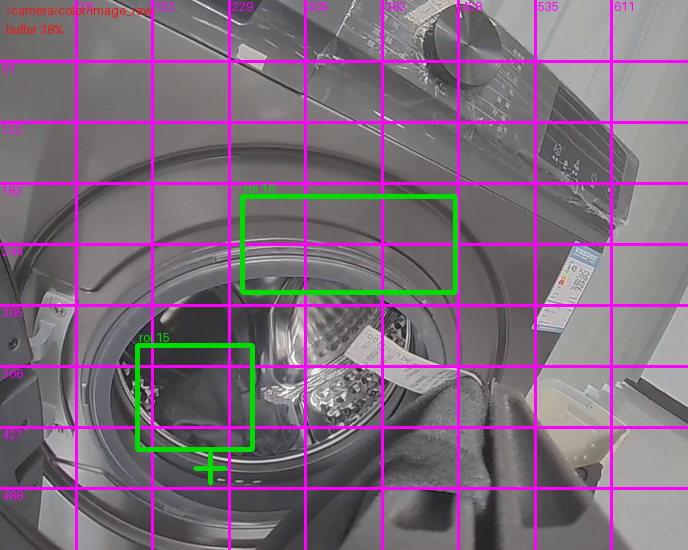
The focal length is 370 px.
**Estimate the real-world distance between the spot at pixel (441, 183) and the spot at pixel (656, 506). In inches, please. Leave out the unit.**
57.6

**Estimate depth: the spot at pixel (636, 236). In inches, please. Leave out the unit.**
49.0

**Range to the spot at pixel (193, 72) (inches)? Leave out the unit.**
7.5

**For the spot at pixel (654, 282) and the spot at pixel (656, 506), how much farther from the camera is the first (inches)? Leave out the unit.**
22.8

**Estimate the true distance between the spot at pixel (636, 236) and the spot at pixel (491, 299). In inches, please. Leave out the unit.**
56.6

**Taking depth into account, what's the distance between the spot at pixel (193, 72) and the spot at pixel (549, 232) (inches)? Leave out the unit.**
12.5

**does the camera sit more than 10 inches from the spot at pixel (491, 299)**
Yes.

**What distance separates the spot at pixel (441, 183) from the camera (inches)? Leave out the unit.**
10.2

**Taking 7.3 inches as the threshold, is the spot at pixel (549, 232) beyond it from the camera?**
Yes.

